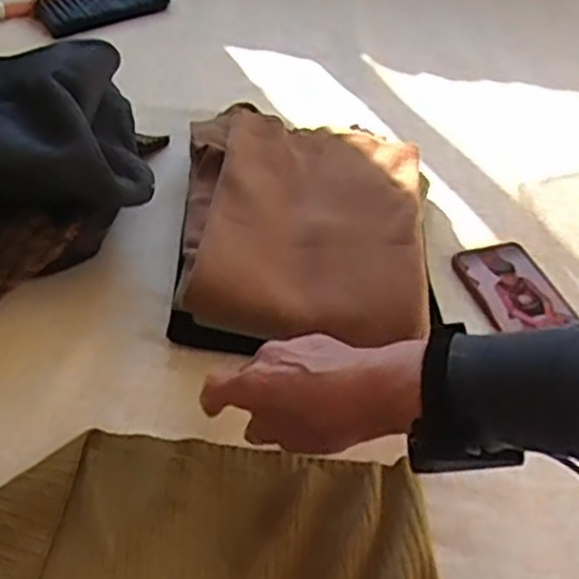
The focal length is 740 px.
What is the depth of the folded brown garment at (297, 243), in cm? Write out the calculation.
Edge pixels: (180, 237), (424, 237)
Real span: about 24.3 cm
Apparent span = 424 - 180 = 244 px
Distance = focal length * real span / apparent span = 740 * 24.3 / 244 = 73.7 cm
